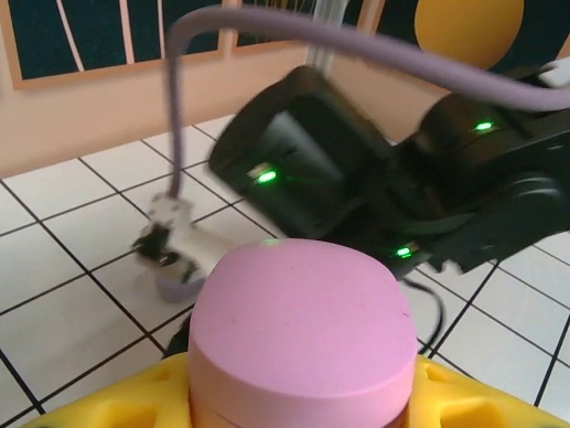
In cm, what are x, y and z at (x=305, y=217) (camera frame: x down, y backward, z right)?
(0.2, -20.5, 1.0)

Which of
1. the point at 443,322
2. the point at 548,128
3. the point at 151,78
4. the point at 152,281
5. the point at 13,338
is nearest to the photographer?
the point at 548,128

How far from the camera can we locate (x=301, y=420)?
0.197 ft

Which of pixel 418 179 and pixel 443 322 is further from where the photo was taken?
pixel 443 322

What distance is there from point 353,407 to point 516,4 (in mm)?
798

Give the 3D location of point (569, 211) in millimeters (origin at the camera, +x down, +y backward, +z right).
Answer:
(-1, -184, 121)

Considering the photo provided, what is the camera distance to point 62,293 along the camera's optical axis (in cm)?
41.1

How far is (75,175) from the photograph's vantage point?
560mm

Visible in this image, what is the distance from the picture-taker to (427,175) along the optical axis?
22.3 centimetres

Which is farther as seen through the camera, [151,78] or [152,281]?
[151,78]

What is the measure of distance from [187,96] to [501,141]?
60.0cm

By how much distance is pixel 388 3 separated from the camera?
0.81m

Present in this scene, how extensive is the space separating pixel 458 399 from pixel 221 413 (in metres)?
0.04

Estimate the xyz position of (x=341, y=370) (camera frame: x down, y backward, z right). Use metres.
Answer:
(0.022, -0.062, 0.008)

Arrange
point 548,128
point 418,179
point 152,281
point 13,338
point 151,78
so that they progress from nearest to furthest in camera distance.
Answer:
1. point 548,128
2. point 418,179
3. point 13,338
4. point 152,281
5. point 151,78

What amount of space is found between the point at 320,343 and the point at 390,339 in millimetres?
12

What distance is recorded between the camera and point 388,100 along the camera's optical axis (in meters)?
0.87

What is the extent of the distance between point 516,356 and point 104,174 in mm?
536

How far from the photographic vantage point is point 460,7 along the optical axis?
733 millimetres

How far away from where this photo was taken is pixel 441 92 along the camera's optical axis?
0.80 metres

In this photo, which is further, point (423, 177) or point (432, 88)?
point (432, 88)

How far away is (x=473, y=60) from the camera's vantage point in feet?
2.46
